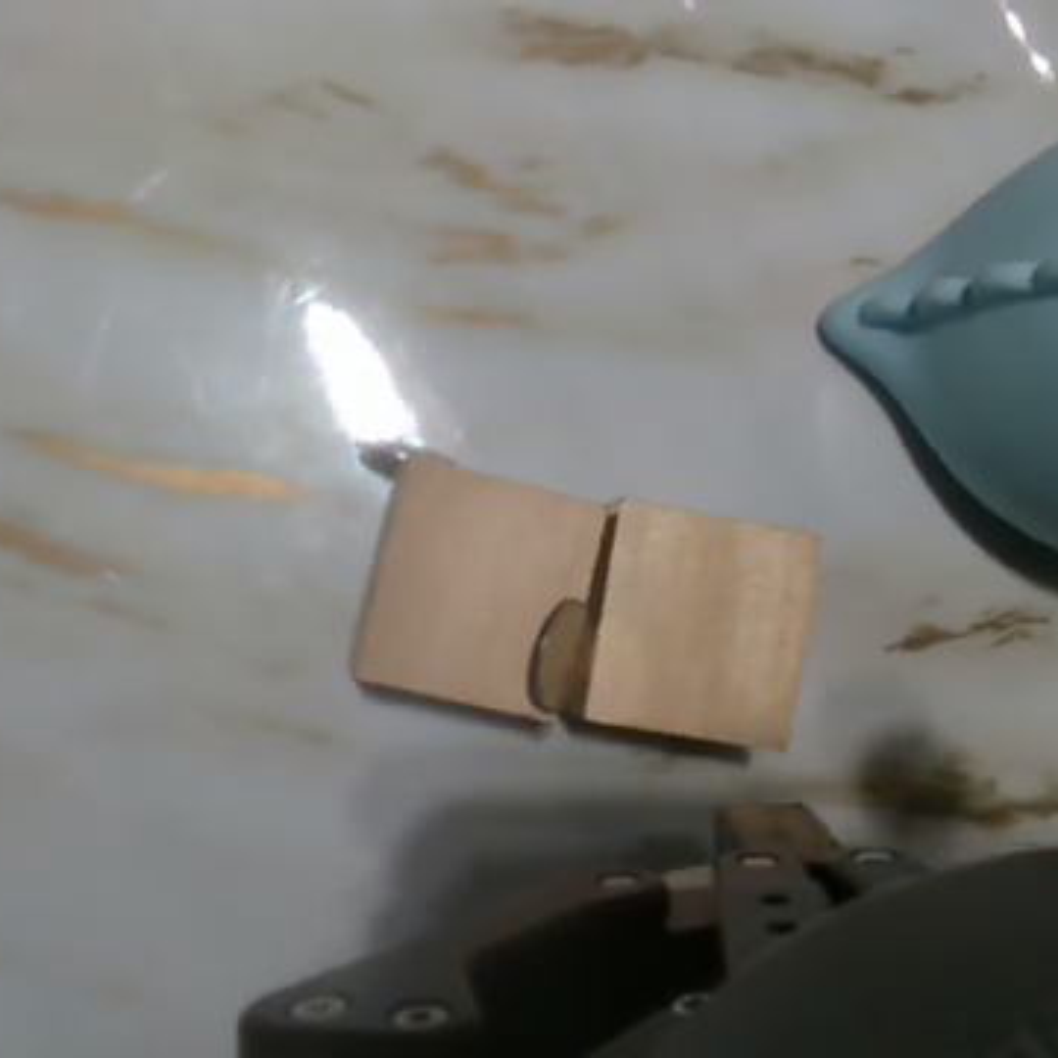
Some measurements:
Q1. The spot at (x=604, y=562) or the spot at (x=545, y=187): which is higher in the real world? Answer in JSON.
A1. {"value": "spot at (x=604, y=562)"}

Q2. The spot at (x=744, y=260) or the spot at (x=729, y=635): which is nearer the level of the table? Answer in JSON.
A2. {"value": "spot at (x=744, y=260)"}

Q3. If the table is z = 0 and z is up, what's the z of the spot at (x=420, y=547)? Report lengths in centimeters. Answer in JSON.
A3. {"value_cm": 4.9}

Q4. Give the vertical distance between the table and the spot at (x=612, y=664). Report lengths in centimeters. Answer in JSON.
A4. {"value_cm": 4.8}

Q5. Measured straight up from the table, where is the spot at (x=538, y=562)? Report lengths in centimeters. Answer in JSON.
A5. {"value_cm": 4.9}

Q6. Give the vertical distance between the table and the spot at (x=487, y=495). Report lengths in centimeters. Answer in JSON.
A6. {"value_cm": 4.9}

